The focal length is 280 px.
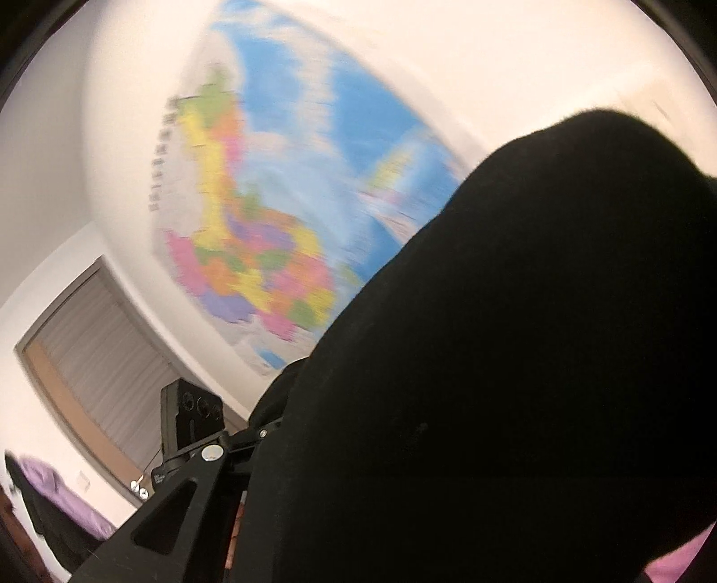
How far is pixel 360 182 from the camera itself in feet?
1.13

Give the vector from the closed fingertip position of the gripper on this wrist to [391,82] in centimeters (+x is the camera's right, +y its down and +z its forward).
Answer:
(3.7, -29.8, 10.7)

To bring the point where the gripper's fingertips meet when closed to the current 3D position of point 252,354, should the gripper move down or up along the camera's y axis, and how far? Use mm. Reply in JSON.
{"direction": "down", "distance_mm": 115}

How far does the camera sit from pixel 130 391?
3.643 feet

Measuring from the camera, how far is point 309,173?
1.190 ft

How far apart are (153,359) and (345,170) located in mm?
1572

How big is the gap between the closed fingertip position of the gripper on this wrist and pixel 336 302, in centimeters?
39.4

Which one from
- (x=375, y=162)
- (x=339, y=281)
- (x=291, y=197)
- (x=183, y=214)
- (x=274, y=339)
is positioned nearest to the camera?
(x=375, y=162)

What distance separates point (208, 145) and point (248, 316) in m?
0.46

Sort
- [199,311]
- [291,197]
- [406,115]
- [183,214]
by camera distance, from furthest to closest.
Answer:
[199,311], [183,214], [291,197], [406,115]

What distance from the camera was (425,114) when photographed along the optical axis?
0.815 feet

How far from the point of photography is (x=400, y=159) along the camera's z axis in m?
0.30

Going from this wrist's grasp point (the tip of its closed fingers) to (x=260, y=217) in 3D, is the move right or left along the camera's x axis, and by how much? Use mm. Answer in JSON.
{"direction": "left", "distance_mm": 179}

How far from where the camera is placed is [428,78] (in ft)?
0.71

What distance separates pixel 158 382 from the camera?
1.24m

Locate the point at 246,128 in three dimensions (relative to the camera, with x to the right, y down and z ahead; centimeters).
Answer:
(-17.9, -29.2, 34.5)

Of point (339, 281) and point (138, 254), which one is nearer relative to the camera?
point (339, 281)

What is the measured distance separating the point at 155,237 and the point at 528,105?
101.6 centimetres

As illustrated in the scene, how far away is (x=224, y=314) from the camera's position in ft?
2.61

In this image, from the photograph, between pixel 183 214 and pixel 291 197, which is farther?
pixel 183 214

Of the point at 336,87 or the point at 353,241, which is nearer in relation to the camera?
the point at 336,87

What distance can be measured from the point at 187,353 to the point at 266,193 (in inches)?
54.09

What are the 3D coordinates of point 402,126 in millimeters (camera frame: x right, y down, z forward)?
(52, -217, 270)

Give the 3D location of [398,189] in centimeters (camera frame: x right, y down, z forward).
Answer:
(5.2, -15.5, 32.9)

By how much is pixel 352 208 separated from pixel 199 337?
103.3 centimetres

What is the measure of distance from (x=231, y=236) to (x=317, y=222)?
239 millimetres

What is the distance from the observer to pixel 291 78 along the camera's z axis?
0.27 m
